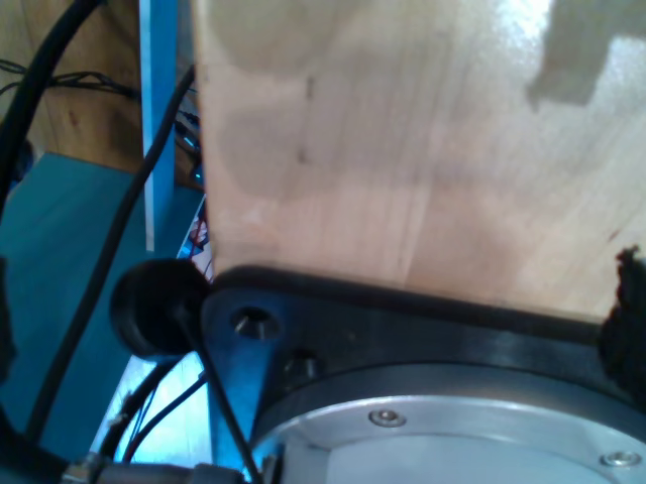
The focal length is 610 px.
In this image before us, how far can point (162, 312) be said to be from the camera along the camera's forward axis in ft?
0.490

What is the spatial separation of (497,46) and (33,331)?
107.0 centimetres

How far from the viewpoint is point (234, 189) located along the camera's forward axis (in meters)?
0.124

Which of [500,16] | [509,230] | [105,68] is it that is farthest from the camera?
[105,68]

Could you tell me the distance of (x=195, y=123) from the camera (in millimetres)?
1113

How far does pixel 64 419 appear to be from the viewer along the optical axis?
96.2 centimetres

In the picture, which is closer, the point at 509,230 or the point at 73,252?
the point at 509,230

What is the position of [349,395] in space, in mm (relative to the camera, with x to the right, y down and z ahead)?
(7, 36, 146)

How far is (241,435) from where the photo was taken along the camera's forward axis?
14.9 cm

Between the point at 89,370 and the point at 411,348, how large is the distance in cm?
97.5

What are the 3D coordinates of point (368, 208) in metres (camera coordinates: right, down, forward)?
(0.010, -0.008, 0.122)

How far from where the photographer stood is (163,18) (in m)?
0.853

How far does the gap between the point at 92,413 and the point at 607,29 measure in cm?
101.3

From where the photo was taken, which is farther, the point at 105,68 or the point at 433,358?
the point at 105,68

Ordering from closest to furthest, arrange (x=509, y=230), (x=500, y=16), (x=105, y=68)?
1. (x=500, y=16)
2. (x=509, y=230)
3. (x=105, y=68)

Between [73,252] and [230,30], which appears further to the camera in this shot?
[73,252]

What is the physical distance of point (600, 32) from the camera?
0.302 ft

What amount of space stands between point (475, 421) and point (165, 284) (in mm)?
80

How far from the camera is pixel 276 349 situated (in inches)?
5.94

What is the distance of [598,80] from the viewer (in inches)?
3.82

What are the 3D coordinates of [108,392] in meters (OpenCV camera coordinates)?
(-0.342, 0.237, 0.997)

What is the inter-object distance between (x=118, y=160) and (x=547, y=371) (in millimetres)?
1183
